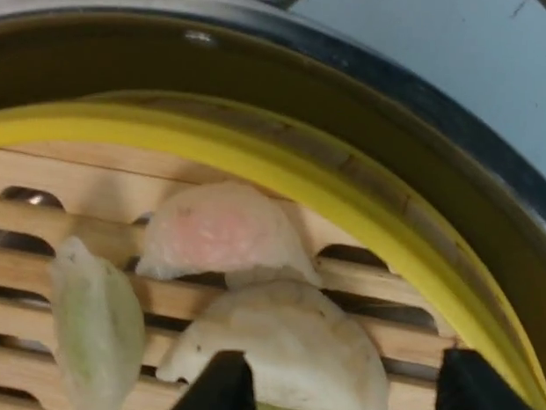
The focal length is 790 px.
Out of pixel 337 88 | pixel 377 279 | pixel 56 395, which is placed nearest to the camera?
pixel 337 88

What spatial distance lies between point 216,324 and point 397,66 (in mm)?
74

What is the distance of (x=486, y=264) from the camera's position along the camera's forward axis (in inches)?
7.10

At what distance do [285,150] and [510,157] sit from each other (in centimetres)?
4.8

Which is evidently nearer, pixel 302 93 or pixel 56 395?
pixel 302 93

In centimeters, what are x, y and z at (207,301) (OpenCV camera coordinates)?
(-1.7, 2.5, 20.4)

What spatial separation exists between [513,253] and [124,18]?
3.89 inches

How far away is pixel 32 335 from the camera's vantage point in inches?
8.60

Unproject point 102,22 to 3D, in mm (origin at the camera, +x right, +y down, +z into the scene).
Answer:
(-37, -39, 175)

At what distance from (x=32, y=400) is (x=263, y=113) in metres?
0.105

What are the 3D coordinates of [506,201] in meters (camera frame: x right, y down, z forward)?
(0.049, -0.001, 0.162)

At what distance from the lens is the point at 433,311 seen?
0.192 meters

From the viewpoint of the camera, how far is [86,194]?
203 mm

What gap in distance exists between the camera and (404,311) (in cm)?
19.8

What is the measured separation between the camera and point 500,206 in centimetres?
16.5

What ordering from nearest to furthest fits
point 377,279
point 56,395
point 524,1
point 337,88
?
point 337,88, point 377,279, point 56,395, point 524,1

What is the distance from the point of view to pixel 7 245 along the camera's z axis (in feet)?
0.713

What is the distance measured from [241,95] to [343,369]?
0.224ft

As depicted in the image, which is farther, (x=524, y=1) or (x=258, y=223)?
(x=524, y=1)

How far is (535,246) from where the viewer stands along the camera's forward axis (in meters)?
0.165

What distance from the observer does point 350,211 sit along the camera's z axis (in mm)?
169

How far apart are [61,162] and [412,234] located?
0.089m

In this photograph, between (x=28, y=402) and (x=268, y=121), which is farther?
(x=28, y=402)
